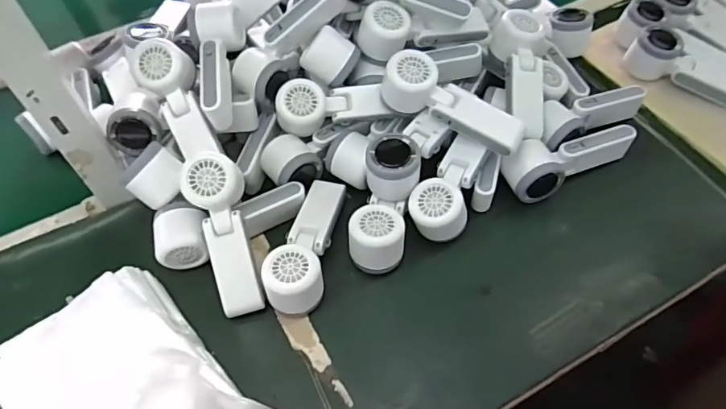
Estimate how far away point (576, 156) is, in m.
0.565
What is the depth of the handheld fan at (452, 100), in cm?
56.1
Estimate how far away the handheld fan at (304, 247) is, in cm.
54.0
